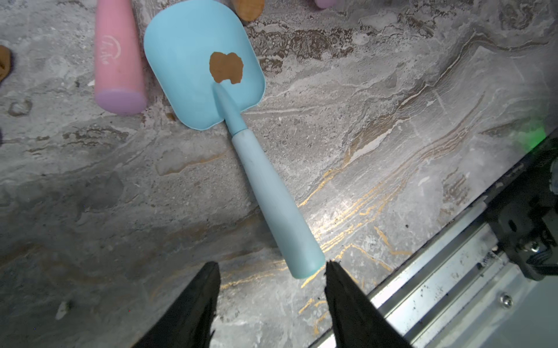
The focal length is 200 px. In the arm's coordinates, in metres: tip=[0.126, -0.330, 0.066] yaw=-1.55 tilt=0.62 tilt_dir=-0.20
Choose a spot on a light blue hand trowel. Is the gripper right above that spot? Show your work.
Light blue hand trowel: pixel (271, 193)
Spot straight below the gripper: (263, 244)
Error right in the picture ≈ 0.004 m
Error up in the picture ≈ 0.037 m
Picture right, in the arm's axes = (cos(yaw), sin(yaw)) = (cos(-1.55), sin(-1.55)) = (0.021, -1.000)
Picture up, in the arm's axes = (-sin(yaw), cos(yaw)) = (1.000, 0.021)
Move = error right · picture right + error up · picture up = 0.004 · (0.021, -1.000) + 0.037 · (1.000, 0.021) = (0.037, -0.003) m
New position = tip + move = (0.126, -0.330) + (0.037, -0.003) = (0.163, -0.333) m
Distance to move = √(0.037² + (-0.003)²) = 0.037 m
Lined up (within 0.02 m)? 0.037 ≥ 0.02, so no
